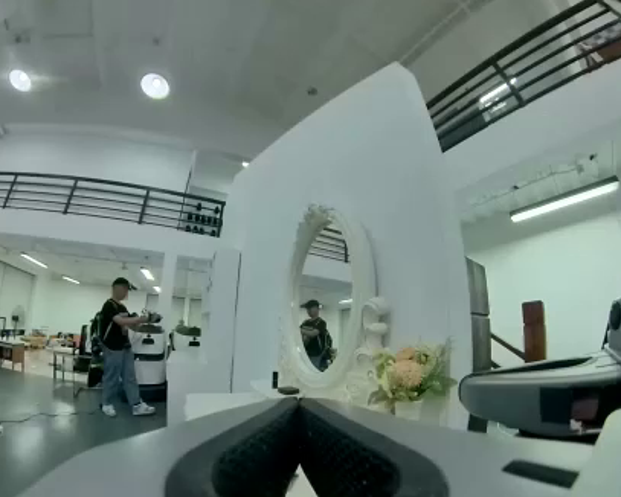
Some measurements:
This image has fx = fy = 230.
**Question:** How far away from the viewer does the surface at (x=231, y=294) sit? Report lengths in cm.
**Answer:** roughly 211.2 cm

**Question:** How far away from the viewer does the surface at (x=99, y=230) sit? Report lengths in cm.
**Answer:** roughly 309.2 cm

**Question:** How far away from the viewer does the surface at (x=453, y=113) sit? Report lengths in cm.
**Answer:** roughly 282.1 cm

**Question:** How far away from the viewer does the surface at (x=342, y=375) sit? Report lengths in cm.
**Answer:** roughly 61.0 cm

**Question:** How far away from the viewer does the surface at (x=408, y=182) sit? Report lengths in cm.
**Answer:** roughly 65.2 cm

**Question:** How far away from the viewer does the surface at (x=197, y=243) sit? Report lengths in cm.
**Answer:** roughly 391.5 cm

